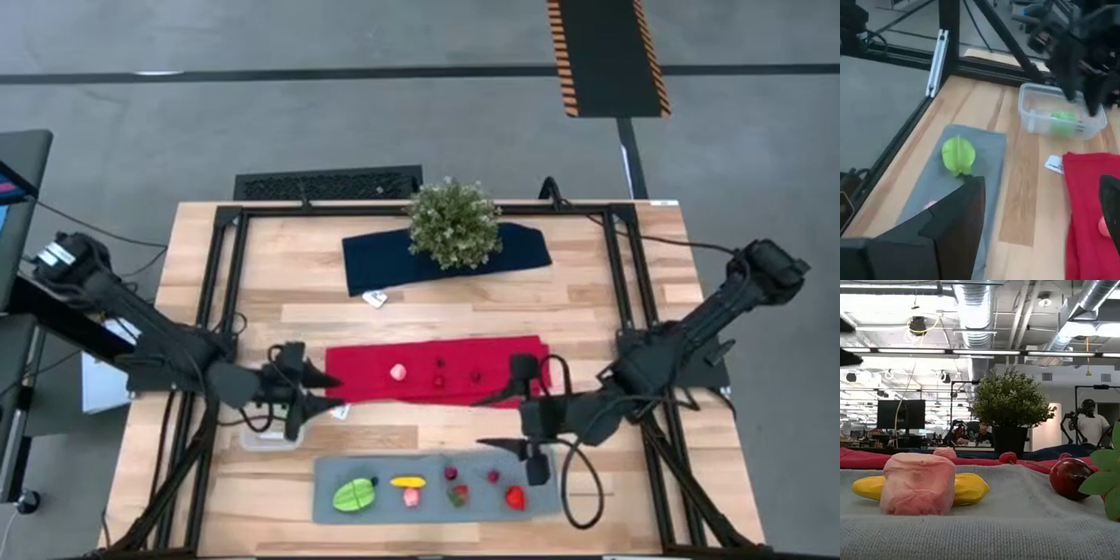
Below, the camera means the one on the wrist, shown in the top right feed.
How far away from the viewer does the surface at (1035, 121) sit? 18.2 inches
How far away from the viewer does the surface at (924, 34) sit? 124.6 inches
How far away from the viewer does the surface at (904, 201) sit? 14.4 inches
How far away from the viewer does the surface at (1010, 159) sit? 17.2 inches
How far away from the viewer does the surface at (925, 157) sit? 16.9 inches
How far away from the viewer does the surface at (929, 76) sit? 24.6 inches
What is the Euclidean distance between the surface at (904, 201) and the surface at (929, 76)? 13.8 inches
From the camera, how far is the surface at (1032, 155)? 17.6 inches
